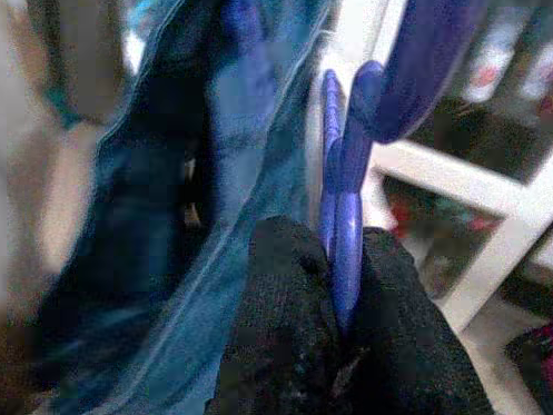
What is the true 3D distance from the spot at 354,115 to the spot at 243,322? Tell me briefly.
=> Somewhere around 3.6 centimeters.
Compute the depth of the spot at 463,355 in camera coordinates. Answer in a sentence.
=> It's 6.2 centimeters away.
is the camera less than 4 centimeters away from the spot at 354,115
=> no
